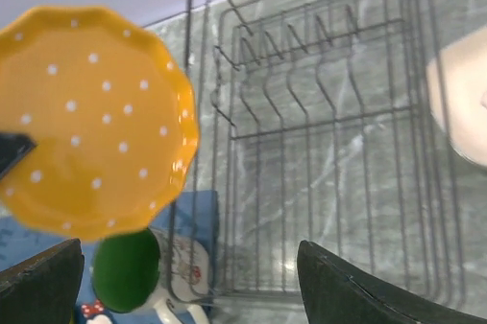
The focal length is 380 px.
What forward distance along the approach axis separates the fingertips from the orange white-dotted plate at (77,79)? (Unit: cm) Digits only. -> 20.6
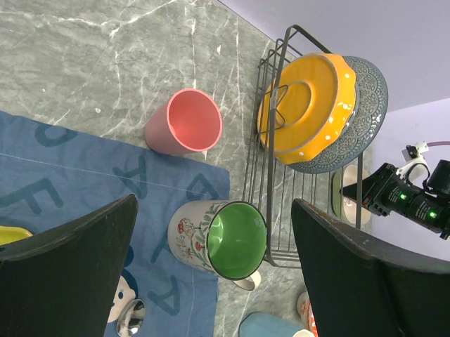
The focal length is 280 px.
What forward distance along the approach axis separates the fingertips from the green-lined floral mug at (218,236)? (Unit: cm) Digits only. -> 11.8
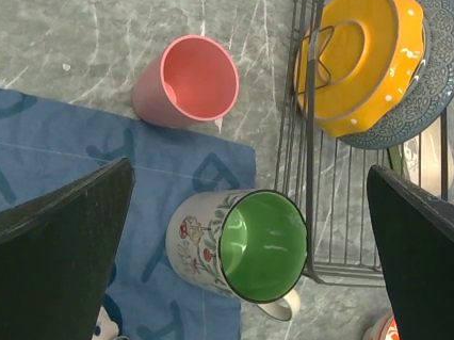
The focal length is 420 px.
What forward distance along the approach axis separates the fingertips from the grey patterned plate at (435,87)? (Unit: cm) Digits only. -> 23.2
